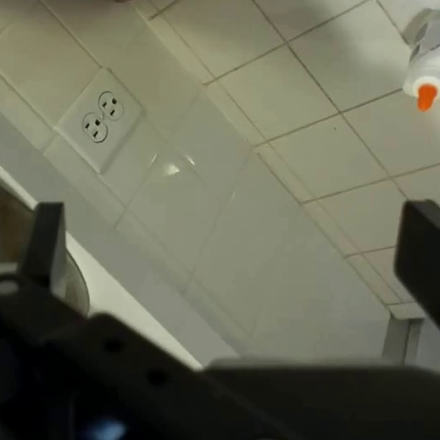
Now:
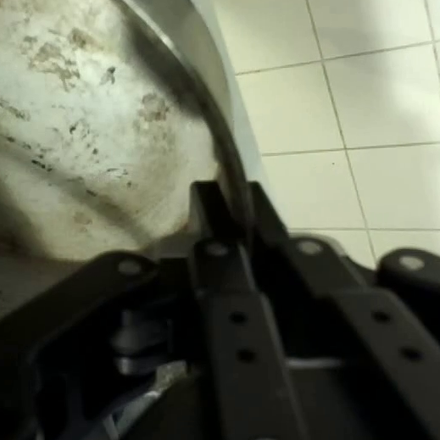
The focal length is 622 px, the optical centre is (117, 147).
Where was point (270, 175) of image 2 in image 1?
[285, 156]
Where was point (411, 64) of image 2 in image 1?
[364, 22]
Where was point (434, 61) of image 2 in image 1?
[383, 12]
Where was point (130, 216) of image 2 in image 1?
hidden
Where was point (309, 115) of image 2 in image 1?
[295, 93]
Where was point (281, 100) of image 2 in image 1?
[266, 87]
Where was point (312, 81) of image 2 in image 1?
[285, 63]
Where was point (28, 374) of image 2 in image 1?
on the gripper
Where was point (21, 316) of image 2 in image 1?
on the gripper
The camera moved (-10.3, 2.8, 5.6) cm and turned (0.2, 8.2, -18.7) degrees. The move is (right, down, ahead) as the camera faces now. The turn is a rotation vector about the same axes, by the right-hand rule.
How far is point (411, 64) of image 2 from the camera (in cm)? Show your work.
Match in image 1: (364, 22)
Lens distortion: small
Without the rotation = (364, 22) rotated by (-0.2, -8.2, 18.7) degrees = (292, 98)
Shift in x = 292 − 411 = -119 px
Pixels from centre = 292 − 117 = 175 px
Depth = (focal length × move right − pixels from centre × move ahead) ÷ shift = (622 × (-10.3) − 175 × 5.6) ÷ (-119) = (-6406.6 − 980) ÷ (-119) = -7386.6 ÷ (-119) = 62.1 cm
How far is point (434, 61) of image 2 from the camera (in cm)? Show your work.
Match in image 1: (383, 12)
Lens distortion: small
Without the rotation = (383, 12) rotated by (-0.2, -8.2, 18.7) degrees = (311, 95)
Shift in x = 311 − 434 = -123 px
Pixels from centre = 311 − 117 = 194 px
Depth = (focal length × move right − pixels from centre × move ahead) ÷ shift = (622 × (-10.3) − 194 × 5.6) ÷ (-123) = (-6406.6 − 1086.4) ÷ (-123) = -7493 ÷ (-123) = 60.9 cm
